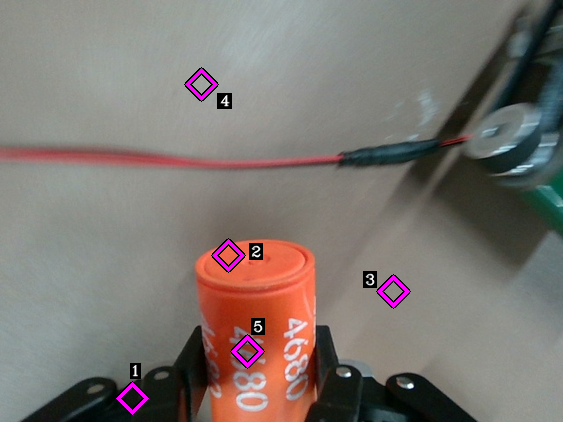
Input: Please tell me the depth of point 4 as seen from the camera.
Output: Point 4 has a depth from the camera of 17 cm.
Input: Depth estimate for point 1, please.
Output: Relative to the camera, point 1 sits at a depth of 11 cm.
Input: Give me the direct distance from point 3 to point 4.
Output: The direct distance between point 3 and point 4 works out to 16 cm.
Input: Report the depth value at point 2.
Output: The distance between the lens and point 2 is 14 cm.
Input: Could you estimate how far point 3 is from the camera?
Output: The camera is separated from point 3 by 21 cm.
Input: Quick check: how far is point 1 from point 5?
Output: The Euclidean distance from point 1 to point 5 measures 4 cm.
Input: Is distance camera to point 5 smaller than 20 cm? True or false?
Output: True
